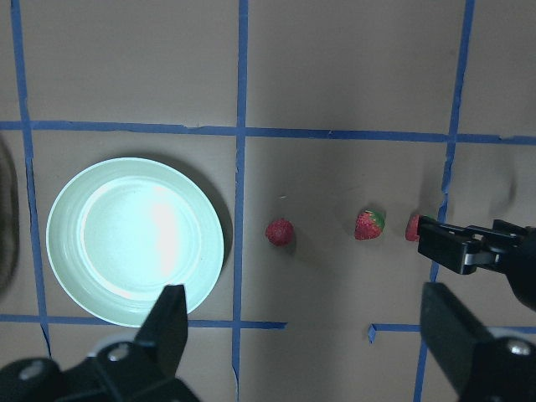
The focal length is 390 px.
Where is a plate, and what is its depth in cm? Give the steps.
Pixel: (132, 228)
Opposite edges: (51, 263), (217, 217)
Size in the image = √((217 − 51)² + (263 − 217)²) = 172 px
Real size ≈ 19.2 cm
Depth = focal length × real size / size in the image = 390 × 19.2 / 172 = 43.5 cm
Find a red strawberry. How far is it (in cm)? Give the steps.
Pixel: (369, 222)
Opposite edges: (369, 210), (369, 239)
Size in the image = 239 − 210 = 29 px
Real size ≈ 3.2 cm
Depth = focal length × real size / size in the image = 390 × 3.2 / 29 = 43.0 cm
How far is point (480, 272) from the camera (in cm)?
47.5
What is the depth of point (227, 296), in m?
0.476
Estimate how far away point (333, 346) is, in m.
0.493
